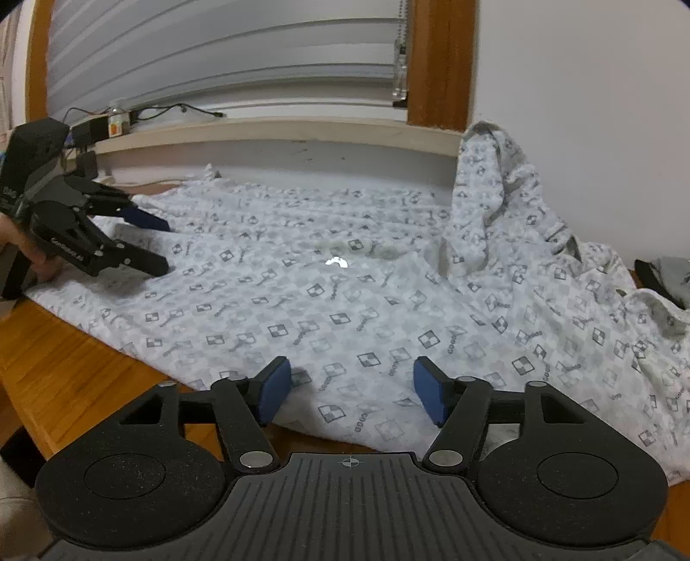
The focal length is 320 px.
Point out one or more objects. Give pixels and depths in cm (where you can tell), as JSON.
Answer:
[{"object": "window sill", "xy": [259, 130]}, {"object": "garment", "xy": [367, 281], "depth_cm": 23.6}, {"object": "small bottle", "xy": [114, 123], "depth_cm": 48.7}]

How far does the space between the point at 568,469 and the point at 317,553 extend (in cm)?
5.0

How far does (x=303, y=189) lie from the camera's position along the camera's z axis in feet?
1.38

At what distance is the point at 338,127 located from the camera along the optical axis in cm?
35.8

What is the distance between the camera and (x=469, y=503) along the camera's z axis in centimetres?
4.4

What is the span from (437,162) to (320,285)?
24.5 cm

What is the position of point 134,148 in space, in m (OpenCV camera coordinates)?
(-0.456, -0.293, 0.522)

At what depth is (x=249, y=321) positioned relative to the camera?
7.65 inches

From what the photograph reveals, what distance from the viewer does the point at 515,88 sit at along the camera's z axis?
0.946 ft

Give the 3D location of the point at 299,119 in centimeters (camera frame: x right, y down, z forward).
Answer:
(-6.6, -21.3, 36.8)

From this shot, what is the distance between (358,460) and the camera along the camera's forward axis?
60 mm

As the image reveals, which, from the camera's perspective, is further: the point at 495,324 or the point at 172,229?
the point at 172,229

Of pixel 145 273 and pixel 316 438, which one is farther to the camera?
pixel 145 273

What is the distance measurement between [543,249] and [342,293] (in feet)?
0.58

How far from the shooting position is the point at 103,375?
0.484 feet

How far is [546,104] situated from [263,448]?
414mm

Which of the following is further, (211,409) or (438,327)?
(438,327)

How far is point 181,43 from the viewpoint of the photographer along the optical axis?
45.3 cm
